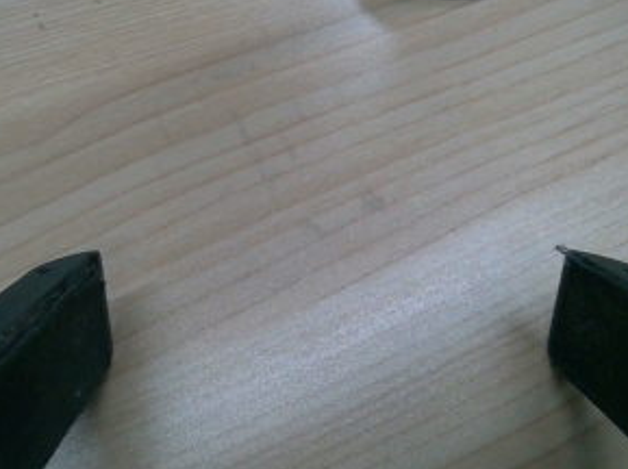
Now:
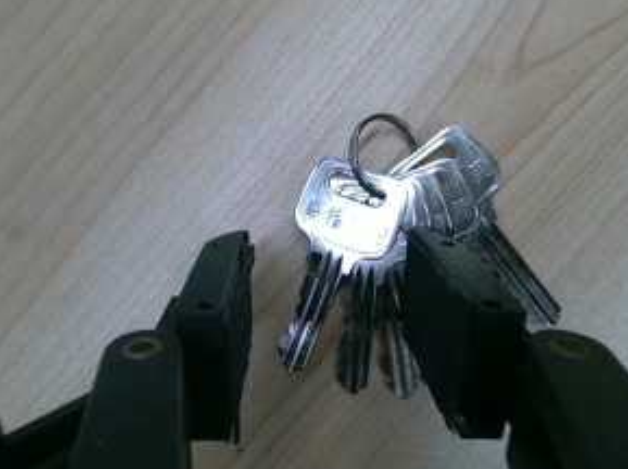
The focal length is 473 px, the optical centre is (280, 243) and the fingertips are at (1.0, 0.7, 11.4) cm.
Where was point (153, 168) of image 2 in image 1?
[542, 201]
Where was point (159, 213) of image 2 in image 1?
[539, 247]
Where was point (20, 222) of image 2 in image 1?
[384, 197]
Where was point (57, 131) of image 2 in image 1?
[449, 137]
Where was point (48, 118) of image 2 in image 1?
[443, 124]
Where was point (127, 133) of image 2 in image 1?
[520, 164]
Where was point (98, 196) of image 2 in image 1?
[477, 205]
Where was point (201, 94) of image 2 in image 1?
[605, 159]
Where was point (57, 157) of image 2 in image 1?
[442, 157]
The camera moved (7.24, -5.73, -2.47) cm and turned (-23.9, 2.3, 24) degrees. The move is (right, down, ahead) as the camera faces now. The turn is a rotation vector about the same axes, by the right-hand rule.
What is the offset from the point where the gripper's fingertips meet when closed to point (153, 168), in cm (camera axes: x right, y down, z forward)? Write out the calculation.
Match in image 1: (542, 201)
Lens distortion: small
Without the rotation = (542, 201) rotated by (23.9, -2.3, -24) degrees = (474, -135)
Disparity in x = 474 - 153 = 321 px
Pixels from centre = 474 - 280 = 194 px
Depth = (focal length * move right - pixels from centre * move ahead) / disparity = (473 * 7.24 - 194 * (-2.47)) / 321 = (3424.52 - (-479.18)) / 321 = 3903.7 / 321 = 12.2 cm
Right of the camera = (x - centre x) * depth / focal length = (153 - 280) * 12.2 / 473 = -3.3 cm
Down from the camera = (y - centre y) * depth / focal length = (168 - 243) * 12.2 / 473 = -1.9 cm
From the fingertips = (right, down, depth) - fingertips = (-3.3, -1.9, 12.2) - (1.0, 0.7, 11.4) = (-4.3, -2.6, 0.8) cm
Between the fingers? no
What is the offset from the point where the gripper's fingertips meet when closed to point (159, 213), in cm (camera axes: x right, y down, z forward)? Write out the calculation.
Match in image 1: (539, 247)
Lens distortion: small
Without the rotation = (539, 247) rotated by (23.9, -2.3, -24) degrees = (482, -74)
Disparity in x = 482 - 159 = 323 px
Pixels from centre = 482 - 280 = 202 px
Depth = (focal length * move right - pixels from centre * move ahead) / disparity = (473 * 7.24 - 202 * (-2.47)) / 323 = (3424.52 - (-498.94)) / 323 = 3923.46 / 323 = 12.1 cm
Right of the camera = (x - centre x) * depth / focal length = (159 - 280) * 12.1 / 473 = -3.1 cm
Down from the camera = (y - centre y) * depth / focal length = (213 - 243) * 12.1 / 473 = -0.8 cm
From the fingertips = (right, down, depth) - fingertips = (-3.1, -0.8, 12.1) - (1.0, 0.7, 11.4) = (-4.1, -1.5, 0.7) cm
Between the fingers? maybe
